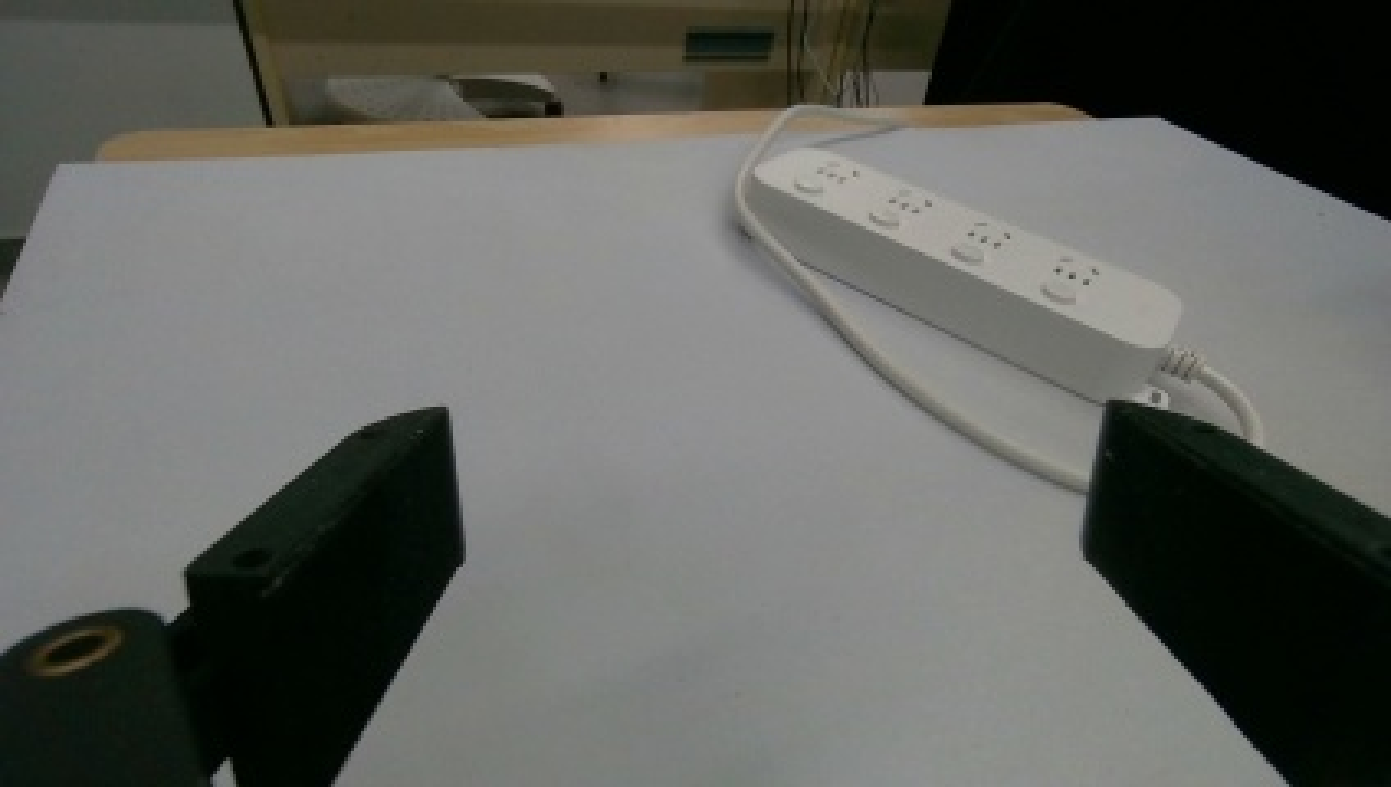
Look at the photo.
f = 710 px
(1) So how long's the power strip?
Solution: 19.4 cm
(2) Guess how far the power strip is from the lens.
Solution: 29.8 cm
